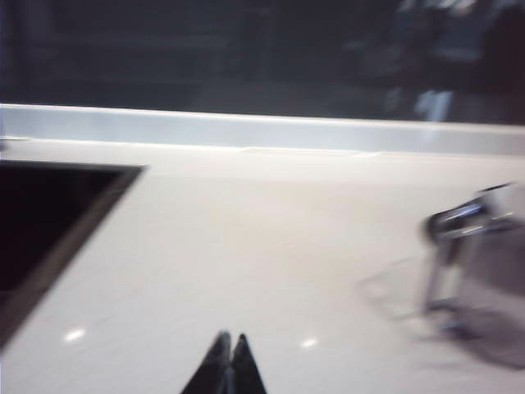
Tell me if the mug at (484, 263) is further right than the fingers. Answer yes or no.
Yes.
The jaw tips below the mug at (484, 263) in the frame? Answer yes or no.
Yes.
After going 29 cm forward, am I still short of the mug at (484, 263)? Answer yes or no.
No.
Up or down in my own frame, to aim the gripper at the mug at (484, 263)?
Down.
